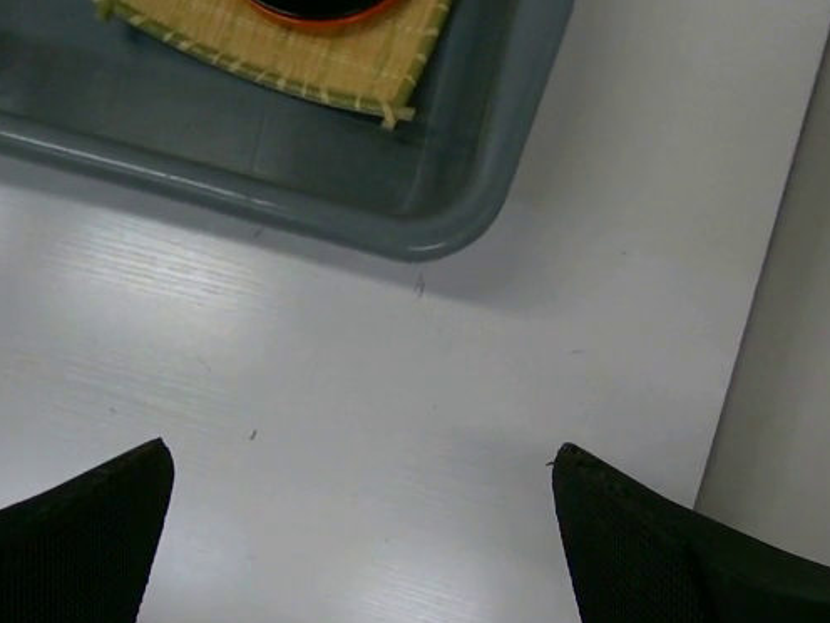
Which way must you shift to be aligned with the black plate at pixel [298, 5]: left or right?
left
Robot self-check: advance 30 inches in gripper direction; still short of the black plate? Return a boolean.
false
